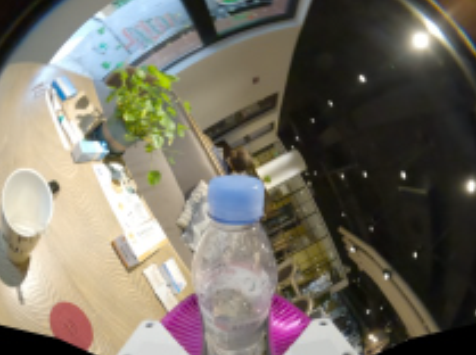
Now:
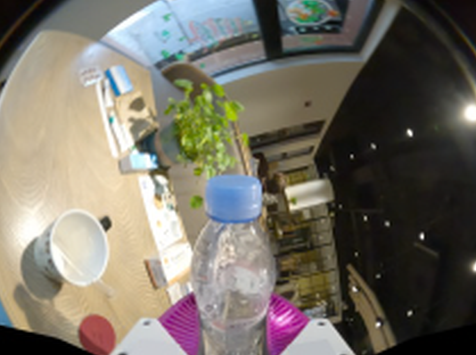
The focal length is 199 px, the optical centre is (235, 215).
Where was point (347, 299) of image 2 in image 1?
[347, 261]
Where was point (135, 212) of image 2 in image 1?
[93, 197]
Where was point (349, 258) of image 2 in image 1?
[338, 220]
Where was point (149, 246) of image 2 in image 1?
[113, 228]
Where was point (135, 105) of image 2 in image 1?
[80, 104]
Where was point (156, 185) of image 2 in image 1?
[112, 171]
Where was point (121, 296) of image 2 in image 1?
[90, 281]
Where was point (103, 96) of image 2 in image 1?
[52, 102]
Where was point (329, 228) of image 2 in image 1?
[310, 198]
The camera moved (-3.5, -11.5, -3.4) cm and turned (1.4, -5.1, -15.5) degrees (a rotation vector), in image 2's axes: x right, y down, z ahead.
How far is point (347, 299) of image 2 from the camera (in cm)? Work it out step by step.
In image 1: (347, 261)
Lens distortion: too large to triangulate
Estimated depth ≈ 520.0 cm
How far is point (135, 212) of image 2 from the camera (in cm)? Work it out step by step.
In image 1: (93, 197)
Lens distortion: too large to triangulate
Estimated depth ≈ 45.8 cm
